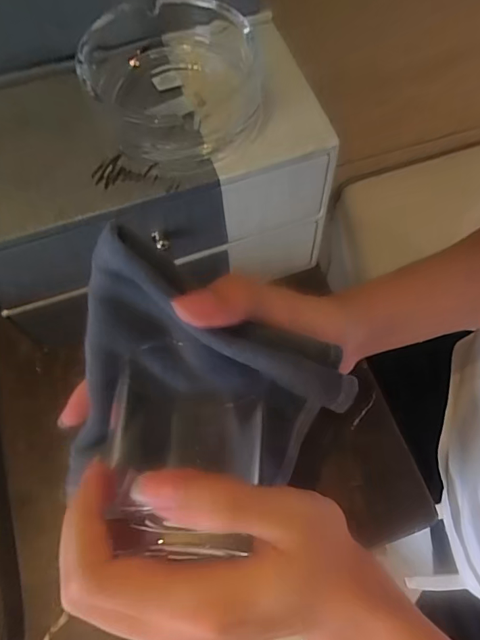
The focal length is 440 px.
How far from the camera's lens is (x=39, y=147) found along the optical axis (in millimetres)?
315

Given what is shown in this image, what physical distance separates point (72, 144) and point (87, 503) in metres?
0.24

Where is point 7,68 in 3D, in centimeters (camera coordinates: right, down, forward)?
(-14.8, -15.7, 32.7)

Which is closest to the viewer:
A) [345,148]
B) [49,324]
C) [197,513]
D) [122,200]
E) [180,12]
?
[197,513]

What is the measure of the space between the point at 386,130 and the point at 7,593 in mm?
667

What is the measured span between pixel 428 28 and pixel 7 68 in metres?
0.46

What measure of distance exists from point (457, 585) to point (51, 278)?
40.8cm

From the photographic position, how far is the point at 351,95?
58.0cm

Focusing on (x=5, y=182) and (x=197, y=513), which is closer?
(x=197, y=513)

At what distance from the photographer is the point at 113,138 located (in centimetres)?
30.4

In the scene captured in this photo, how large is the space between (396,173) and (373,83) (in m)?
0.14

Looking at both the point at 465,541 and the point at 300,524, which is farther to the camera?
the point at 465,541

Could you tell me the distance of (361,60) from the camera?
54.8cm

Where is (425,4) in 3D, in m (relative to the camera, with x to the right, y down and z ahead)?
(0.202, -0.330, 0.522)

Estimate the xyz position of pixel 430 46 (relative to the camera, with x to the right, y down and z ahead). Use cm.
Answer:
(22.6, -31.3, 56.5)

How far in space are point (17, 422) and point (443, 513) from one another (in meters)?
0.37

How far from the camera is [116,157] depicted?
0.30m

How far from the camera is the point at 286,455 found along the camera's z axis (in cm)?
24.5

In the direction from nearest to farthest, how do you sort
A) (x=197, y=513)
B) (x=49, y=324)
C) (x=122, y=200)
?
(x=197, y=513)
(x=122, y=200)
(x=49, y=324)

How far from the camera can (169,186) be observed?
288mm

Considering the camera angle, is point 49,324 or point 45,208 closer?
point 45,208

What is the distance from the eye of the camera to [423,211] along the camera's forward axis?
2.181ft

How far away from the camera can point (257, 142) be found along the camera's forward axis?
301 mm
